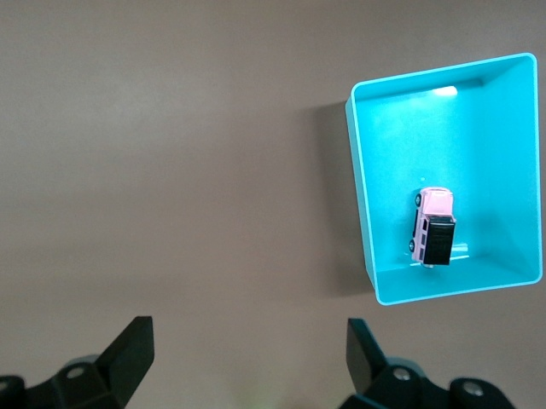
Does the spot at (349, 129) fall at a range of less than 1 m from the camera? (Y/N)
Y

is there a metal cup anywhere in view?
no, none visible

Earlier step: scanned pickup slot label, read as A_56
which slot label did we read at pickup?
A_56

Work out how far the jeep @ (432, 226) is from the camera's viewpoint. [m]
0.515 m

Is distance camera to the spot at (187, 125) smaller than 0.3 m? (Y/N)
N

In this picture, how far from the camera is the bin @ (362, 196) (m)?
0.494 m

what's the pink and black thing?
a toy car

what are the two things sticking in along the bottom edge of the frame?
black gripper fingers

